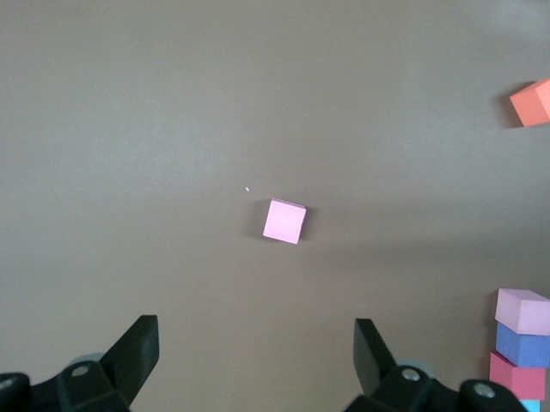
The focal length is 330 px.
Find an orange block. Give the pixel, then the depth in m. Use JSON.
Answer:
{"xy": [532, 102], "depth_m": 0.561}

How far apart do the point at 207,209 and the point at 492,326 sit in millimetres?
600

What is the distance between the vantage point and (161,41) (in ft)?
1.928

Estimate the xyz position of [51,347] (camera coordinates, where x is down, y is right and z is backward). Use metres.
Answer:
(0.269, -0.443, -0.645)

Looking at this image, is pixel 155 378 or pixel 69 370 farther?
pixel 155 378

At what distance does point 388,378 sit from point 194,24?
63.9cm

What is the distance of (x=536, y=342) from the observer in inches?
23.15

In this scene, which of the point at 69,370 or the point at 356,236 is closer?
the point at 69,370

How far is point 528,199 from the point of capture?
2.041ft

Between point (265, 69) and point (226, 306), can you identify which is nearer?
point (265, 69)

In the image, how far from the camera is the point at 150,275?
63.2cm

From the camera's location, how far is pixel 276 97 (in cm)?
59.9

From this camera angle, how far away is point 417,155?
2.008 ft

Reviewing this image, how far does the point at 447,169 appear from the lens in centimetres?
61.5

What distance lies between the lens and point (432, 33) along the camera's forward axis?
0.590 meters

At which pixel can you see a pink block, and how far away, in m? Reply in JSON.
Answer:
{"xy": [284, 221], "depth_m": 0.563}

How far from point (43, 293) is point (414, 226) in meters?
0.720

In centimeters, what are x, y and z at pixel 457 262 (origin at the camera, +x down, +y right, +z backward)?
(10.1, 34.5, -63.4)

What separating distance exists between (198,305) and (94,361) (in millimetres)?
547
